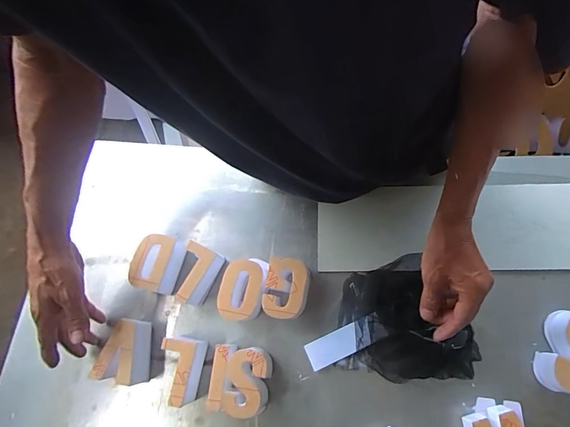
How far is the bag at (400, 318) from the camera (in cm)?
51.5
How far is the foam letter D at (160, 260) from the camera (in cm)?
54.4
